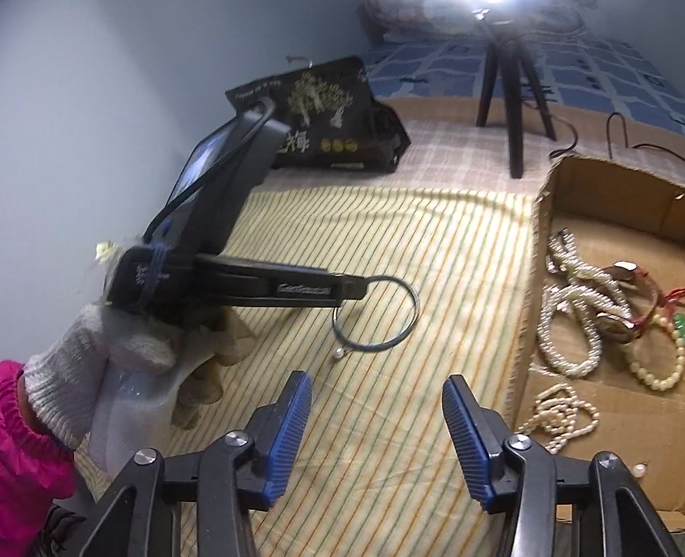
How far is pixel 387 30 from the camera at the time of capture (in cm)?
85.5

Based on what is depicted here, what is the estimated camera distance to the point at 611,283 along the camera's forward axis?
17.1 cm

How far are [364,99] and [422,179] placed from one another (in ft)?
0.364

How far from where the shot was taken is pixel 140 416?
13.5cm

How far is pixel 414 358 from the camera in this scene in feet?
0.717

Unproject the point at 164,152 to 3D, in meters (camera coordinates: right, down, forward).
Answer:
(-0.333, -0.234, 0.492)

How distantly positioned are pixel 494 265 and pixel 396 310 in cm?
9.0

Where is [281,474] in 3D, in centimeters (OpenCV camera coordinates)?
(-1.7, 4.9, 6.9)

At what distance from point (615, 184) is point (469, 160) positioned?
0.178 metres

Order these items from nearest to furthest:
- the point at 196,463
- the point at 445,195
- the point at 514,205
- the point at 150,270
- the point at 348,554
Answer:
1. the point at 196,463
2. the point at 150,270
3. the point at 348,554
4. the point at 514,205
5. the point at 445,195

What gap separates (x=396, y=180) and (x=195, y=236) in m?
0.269

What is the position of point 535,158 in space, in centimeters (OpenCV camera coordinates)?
(22.4, -14.7, 30.9)

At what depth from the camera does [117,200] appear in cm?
43.6

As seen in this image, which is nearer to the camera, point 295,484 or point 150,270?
point 150,270

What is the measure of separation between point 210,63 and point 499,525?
0.790 m

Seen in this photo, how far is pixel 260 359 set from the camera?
0.265m

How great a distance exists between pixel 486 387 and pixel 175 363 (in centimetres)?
18.9

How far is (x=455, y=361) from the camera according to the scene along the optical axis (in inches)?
8.11

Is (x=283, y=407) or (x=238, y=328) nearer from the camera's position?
(x=283, y=407)

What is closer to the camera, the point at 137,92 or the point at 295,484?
the point at 295,484

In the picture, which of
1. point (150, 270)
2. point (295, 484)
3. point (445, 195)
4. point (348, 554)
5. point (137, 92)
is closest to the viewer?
point (150, 270)

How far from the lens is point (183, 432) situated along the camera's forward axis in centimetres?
24.7

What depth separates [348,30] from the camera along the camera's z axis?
0.818 meters
